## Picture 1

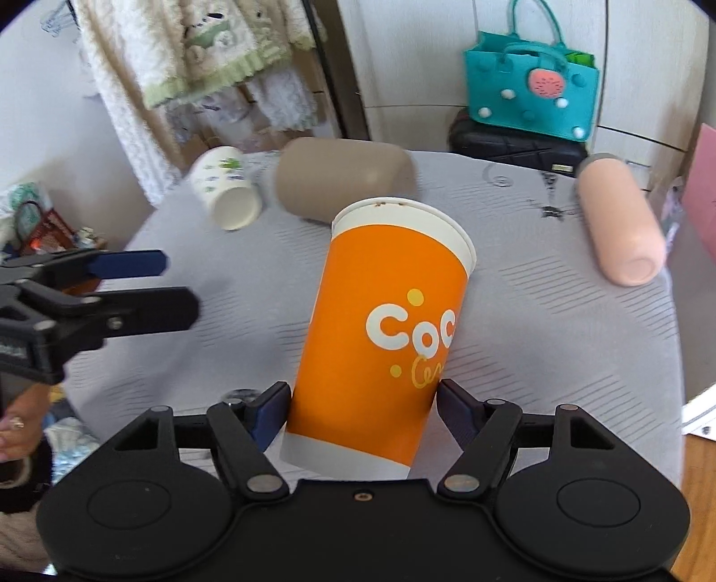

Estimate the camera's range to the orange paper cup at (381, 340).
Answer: 127 mm.
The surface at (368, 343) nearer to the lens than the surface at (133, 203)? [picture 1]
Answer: Yes.
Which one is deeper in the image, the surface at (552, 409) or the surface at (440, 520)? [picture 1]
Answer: The surface at (552, 409).
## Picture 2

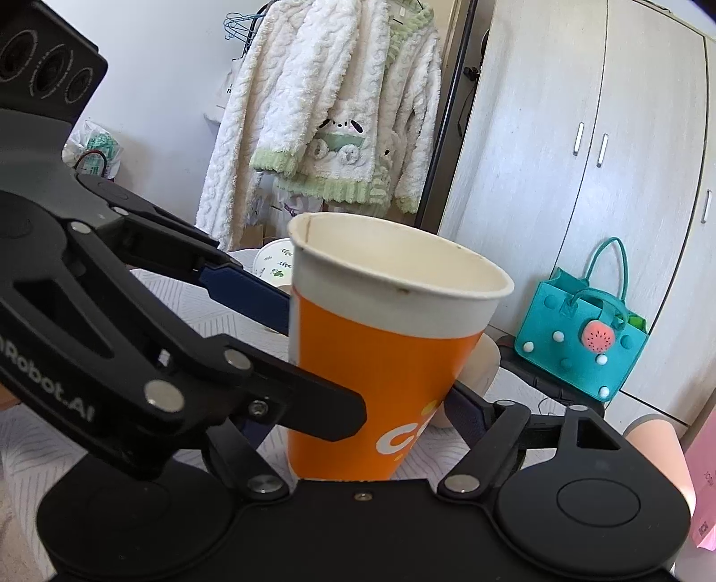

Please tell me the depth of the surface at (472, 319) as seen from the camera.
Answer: 96 mm.
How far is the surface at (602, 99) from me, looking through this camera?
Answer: 583 mm.
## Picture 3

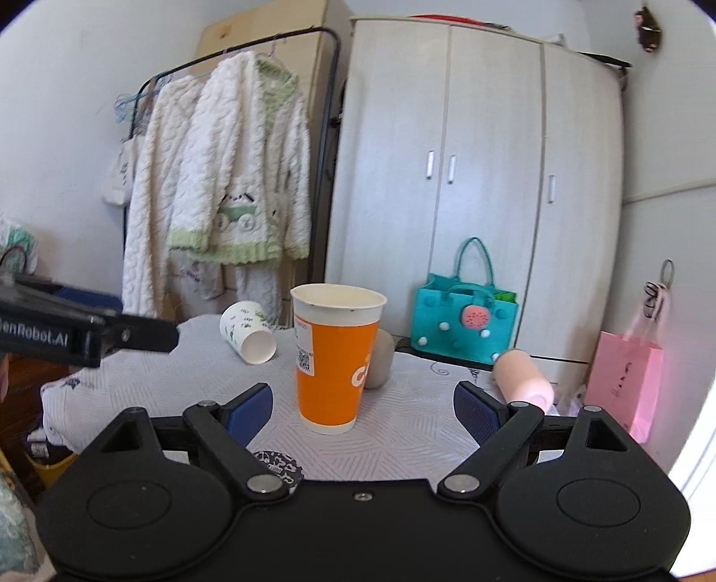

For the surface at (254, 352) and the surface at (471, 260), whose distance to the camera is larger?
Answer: The surface at (471, 260).
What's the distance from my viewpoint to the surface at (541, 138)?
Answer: 921 mm.
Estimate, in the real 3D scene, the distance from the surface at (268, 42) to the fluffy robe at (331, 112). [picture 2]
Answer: 391 mm.
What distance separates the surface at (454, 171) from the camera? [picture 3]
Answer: 1015 mm.
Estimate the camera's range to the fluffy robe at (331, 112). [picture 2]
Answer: 649 mm.
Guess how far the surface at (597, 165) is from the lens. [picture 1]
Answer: 216 mm.
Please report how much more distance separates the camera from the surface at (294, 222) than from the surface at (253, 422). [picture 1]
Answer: 215 mm.
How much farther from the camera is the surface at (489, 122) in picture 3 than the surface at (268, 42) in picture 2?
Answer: 247 mm.
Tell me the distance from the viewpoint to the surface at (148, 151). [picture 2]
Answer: 1029 mm.
